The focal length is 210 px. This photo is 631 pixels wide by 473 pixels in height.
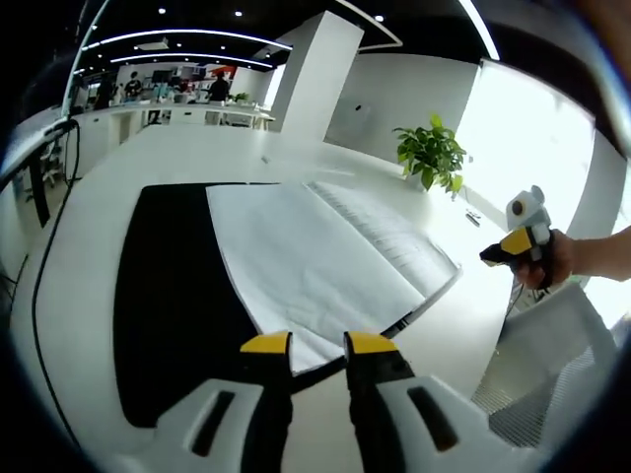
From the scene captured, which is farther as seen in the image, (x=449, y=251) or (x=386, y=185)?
(x=386, y=185)

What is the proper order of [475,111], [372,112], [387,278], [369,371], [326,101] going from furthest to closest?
[372,112]
[326,101]
[475,111]
[387,278]
[369,371]

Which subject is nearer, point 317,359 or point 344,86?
point 317,359

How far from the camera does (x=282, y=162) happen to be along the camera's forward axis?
523 millimetres

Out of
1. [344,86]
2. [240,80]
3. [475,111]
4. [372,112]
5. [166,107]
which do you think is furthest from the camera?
[240,80]

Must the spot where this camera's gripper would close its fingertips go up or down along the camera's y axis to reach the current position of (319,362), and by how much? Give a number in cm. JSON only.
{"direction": "down", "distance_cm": 3.2}

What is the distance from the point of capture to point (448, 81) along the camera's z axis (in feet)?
5.970

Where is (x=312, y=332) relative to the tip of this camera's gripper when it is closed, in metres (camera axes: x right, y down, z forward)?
(-0.009, 0.017, 0.036)

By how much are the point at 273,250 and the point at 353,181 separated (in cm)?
41.3

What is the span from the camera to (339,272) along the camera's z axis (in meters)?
0.217

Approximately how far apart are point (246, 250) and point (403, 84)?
3500mm

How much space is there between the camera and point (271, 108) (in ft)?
8.879

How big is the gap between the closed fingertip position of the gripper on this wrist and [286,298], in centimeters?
6.5

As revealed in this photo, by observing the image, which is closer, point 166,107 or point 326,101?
point 166,107

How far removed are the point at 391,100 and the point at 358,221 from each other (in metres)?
3.271

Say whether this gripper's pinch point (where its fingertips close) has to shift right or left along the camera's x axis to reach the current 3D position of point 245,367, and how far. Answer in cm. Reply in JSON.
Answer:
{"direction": "left", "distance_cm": 3.4}

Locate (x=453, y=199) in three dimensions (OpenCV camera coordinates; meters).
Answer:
(0.911, -0.252, 1.179)

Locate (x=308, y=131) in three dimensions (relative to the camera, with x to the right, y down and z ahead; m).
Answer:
(-0.152, -1.546, 2.775)

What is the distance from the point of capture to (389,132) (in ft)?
8.884

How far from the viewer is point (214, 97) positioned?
3.195m

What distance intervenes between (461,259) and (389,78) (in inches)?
138.13

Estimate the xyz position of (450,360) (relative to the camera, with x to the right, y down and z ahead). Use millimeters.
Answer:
(139, 130, 157)

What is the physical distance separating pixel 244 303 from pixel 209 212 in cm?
14.5

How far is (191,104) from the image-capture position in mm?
1878

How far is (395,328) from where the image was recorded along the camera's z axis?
7.15 inches

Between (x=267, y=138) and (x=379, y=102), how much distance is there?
2.918m

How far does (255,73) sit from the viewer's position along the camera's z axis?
508.4cm
